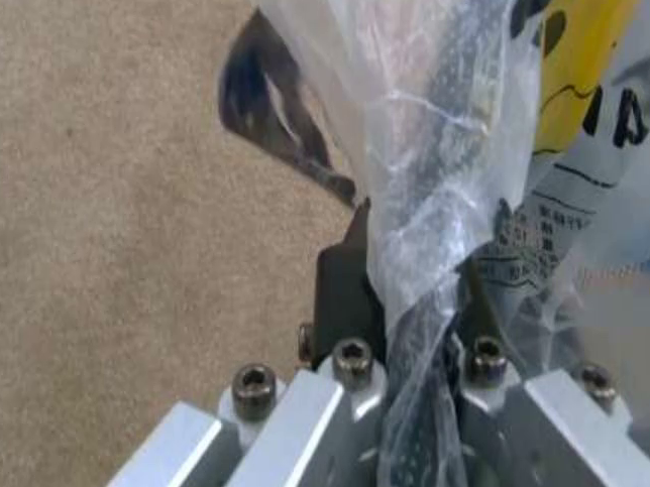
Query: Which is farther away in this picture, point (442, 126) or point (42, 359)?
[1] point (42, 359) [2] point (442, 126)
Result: 1
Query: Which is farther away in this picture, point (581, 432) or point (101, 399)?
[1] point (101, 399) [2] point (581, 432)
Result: 1
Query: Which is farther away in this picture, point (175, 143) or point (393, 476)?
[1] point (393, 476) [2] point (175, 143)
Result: 2
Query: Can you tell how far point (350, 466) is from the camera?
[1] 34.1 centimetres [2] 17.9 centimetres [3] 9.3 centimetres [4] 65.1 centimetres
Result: 3
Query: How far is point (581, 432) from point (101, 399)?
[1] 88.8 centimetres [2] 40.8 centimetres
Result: 2
